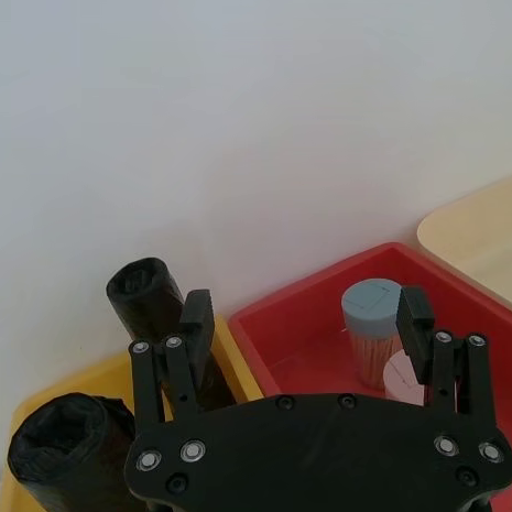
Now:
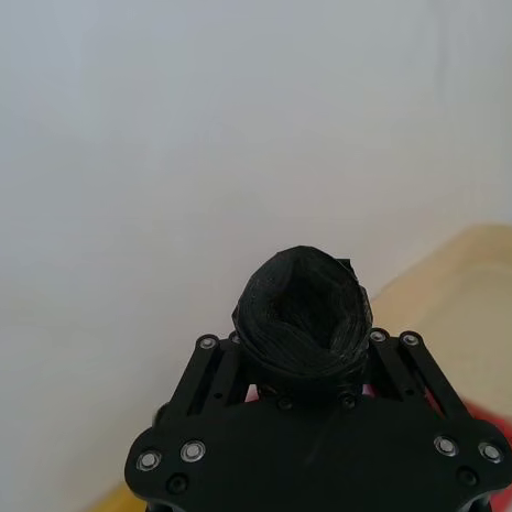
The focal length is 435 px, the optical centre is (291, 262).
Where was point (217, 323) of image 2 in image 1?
[230, 187]
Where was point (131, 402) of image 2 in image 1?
[123, 263]
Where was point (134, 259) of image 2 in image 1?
[115, 82]
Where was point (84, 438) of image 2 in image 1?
[69, 292]
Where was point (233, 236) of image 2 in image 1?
[253, 75]
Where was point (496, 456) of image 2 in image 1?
on the gripper
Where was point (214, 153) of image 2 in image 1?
out of view
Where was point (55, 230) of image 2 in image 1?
[10, 28]
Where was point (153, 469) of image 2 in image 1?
on the gripper
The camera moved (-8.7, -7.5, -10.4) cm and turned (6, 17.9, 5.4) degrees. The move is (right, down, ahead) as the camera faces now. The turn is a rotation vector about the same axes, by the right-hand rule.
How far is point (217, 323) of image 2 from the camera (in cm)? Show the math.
Same point in image 1: (230, 187)
Lens distortion: small
Without the rotation = (230, 187) rotated by (-6, -17.9, -5.4) degrees = (76, 242)
Shift in x = 76 - 217 = -141 px
Pixels from centre = 76 - 291 = -215 px
Depth = (focal length * move right - pixels from centre * move ahead) / shift = (435 * (-8.7) - (-215) * (-10.4)) / (-141) = (-3784.5 - 2236) / (-141) = -6020.5 / (-141) = 42.7 cm
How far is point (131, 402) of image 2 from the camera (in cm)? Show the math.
Same point in image 1: (123, 263)
Lens distortion: small
Without the rotation = (123, 263) rotated by (-6, -17.9, -5.4) degrees = (-60, 340)
Shift in x = -60 - 131 = -191 px
Pixels from centre = -60 - 291 = -351 px
Depth = (focal length * move right - pixels from centre * move ahead) / shift = (435 * (-8.7) - (-351) * (-10.4)) / (-191) = (-3784.5 - 3650.4) / (-191) = -7434.9 / (-191) = 38.9 cm
